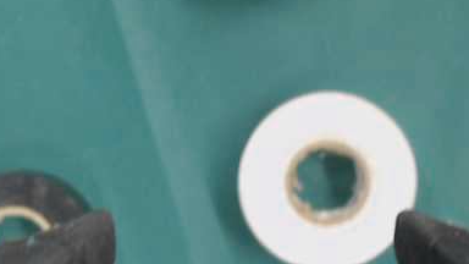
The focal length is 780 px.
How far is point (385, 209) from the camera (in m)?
0.339
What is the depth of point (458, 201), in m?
0.358
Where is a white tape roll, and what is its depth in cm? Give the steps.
Pixel: (271, 175)
Opposite edges: (238, 182), (417, 182)
Size in pixels = 417 - 238 = 179 px
Physical size ≈ 7.8 cm
Distance = focal length × physical size / size in pixels = 780 × 7.8 / 179 = 34.0 cm
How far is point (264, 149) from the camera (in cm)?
33.6
